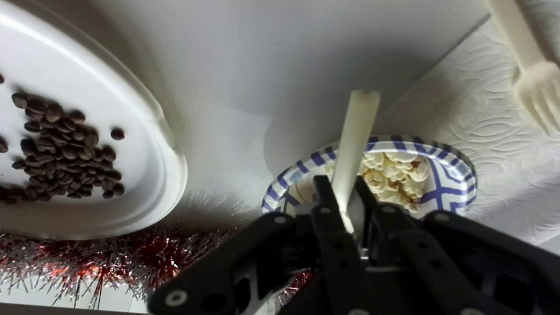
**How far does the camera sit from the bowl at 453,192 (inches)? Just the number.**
8.5

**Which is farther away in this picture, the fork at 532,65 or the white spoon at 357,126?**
fork

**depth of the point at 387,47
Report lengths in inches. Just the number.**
6.9

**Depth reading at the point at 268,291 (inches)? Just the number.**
4.6

